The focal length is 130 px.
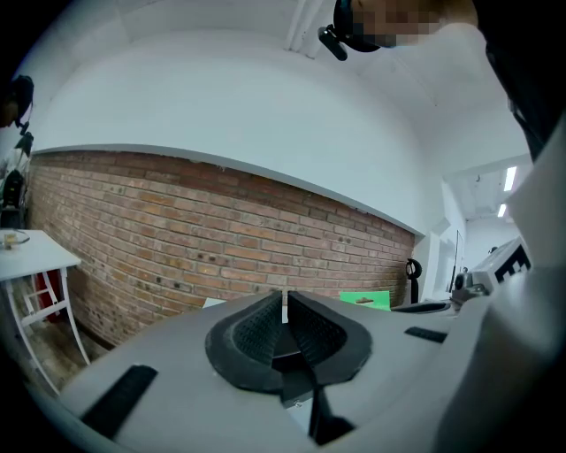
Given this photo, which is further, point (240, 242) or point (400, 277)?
point (400, 277)

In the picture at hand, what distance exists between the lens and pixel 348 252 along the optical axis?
2.772 feet

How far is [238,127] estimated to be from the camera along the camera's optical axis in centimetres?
52.7

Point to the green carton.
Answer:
[365, 301]

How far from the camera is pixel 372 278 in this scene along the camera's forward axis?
3.011 ft

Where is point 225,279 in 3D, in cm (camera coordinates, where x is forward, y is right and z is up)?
(61.1, -29.4, -26.7)

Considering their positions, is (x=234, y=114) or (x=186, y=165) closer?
(x=234, y=114)

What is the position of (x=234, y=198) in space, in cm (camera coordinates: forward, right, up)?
(64.7, -24.9, 13.9)

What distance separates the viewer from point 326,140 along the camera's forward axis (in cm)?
67.2

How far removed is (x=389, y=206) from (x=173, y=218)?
1348 millimetres

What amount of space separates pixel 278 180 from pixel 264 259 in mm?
413

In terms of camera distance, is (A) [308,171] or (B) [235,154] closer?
(B) [235,154]

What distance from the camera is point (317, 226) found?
781 mm

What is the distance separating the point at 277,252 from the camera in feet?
2.30

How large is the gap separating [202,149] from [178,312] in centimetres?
81.0

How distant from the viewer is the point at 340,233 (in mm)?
834

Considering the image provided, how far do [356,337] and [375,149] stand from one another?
3.904 feet

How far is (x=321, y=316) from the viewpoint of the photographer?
2.74 inches
